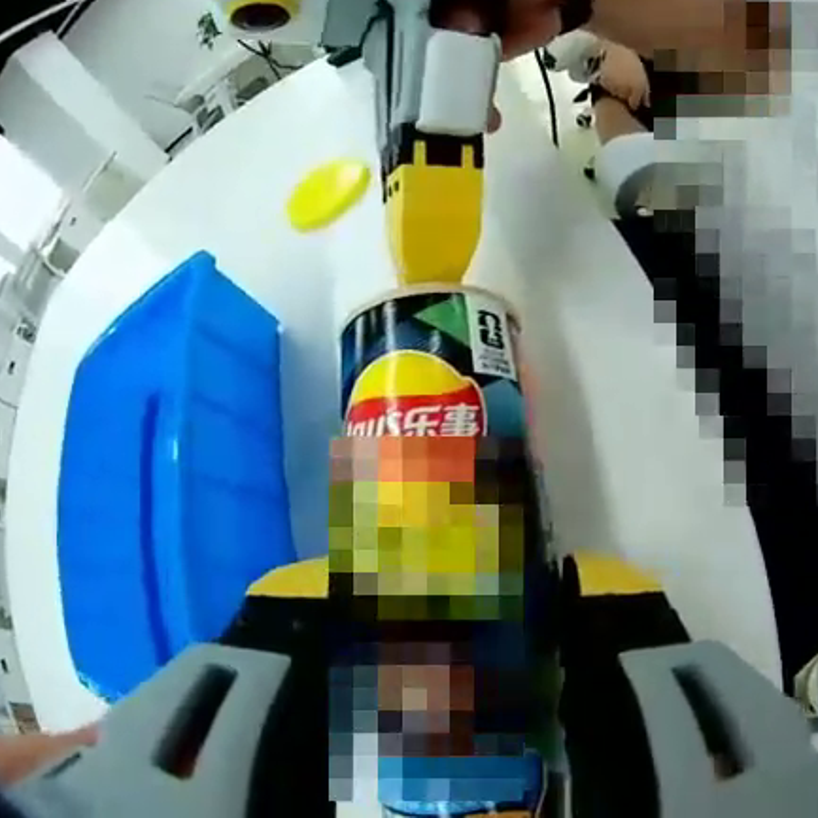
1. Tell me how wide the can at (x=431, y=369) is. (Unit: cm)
I'd put it at 5.3 cm.
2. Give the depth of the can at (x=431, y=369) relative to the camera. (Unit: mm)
Roughly 105 mm.
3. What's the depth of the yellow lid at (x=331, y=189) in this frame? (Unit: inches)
10.4 in.
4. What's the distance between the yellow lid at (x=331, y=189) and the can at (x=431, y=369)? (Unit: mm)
About 226 mm.
